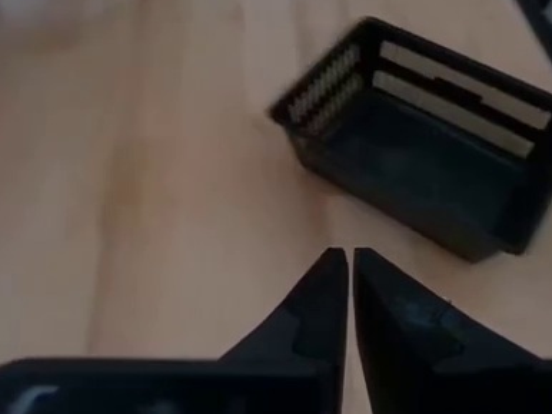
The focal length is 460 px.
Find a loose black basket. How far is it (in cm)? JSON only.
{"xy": [432, 156], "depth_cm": 31.7}
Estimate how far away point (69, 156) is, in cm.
31.4
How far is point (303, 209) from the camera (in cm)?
29.4
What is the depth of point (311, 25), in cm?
39.3
